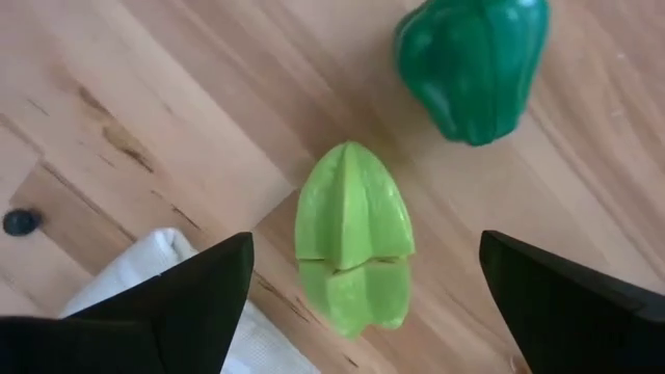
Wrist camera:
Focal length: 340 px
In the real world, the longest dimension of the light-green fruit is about 8 cm.
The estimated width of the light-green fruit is 5 cm.
